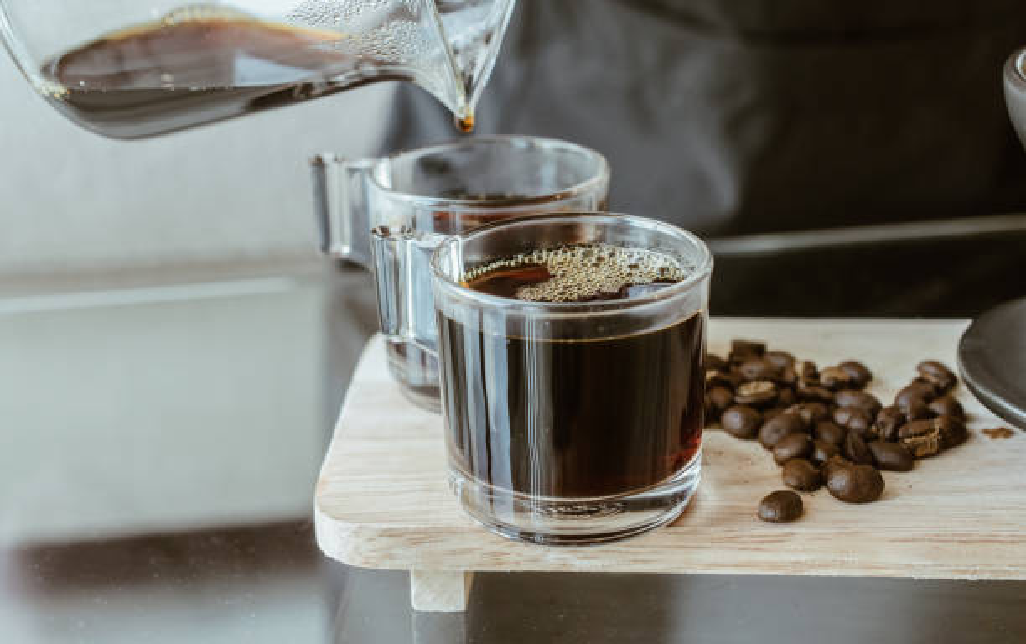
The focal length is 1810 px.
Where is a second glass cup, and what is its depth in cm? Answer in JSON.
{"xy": [438, 213], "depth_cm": 44.0}
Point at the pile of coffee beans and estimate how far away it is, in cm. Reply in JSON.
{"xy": [827, 421], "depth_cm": 44.4}
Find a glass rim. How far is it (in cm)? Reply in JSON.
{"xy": [575, 307], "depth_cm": 37.7}
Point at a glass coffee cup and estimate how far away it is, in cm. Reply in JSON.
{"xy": [570, 374], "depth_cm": 38.3}
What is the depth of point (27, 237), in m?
0.61
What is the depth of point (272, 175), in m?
0.62
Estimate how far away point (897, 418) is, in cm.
44.1
